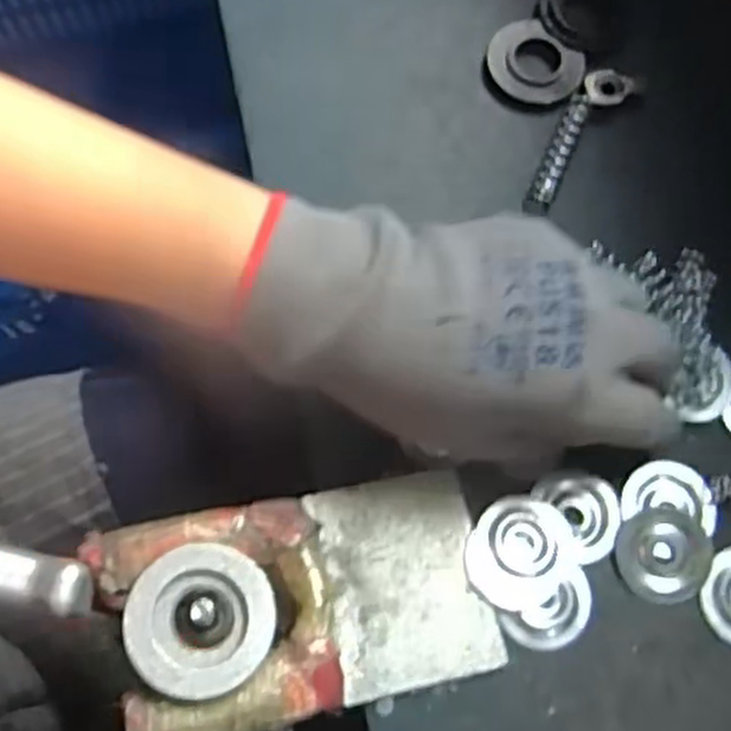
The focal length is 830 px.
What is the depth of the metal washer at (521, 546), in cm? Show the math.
Edge pixels: (519, 495), (519, 612)
Physical size ≈ 4.3 cm
Apparent size = 612 - 495 = 117 px
Depth = focal length · physical size / apparent size = 830 · 4.3 / 117 = 30.5 cm
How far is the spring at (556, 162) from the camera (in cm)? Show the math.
Edge pixels: (584, 94), (532, 215)
Physical size ≈ 5.7 cm
Apparent size = √((584 - 532)² + (215 - 94)²) = 132 px
Depth = focal length · physical size / apparent size = 830 · 5.7 / 132 = 35.8 cm
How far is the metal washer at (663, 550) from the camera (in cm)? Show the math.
Edge pixels: (613, 555), (714, 555)
Physical size ≈ 3.7 cm
Apparent size = 714 - 613 = 101 px
Depth = focal length · physical size / apparent size = 830 · 3.7 / 101 = 30.4 cm
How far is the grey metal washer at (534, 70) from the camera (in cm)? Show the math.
Edge pixels: (495, 33), (576, 91)
Physical size ≈ 4.5 cm
Apparent size = √((576 - 495)² + (91 - 33)²) = 100 px
Depth = focal length · physical size / apparent size = 830 · 4.5 / 100 = 37.4 cm
